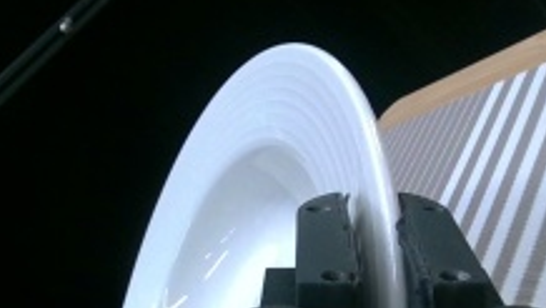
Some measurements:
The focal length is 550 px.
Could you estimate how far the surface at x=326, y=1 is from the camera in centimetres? 137.4 cm.
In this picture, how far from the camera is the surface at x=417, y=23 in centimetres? 139.6 cm.
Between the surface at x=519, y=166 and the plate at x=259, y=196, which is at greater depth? The surface at x=519, y=166.
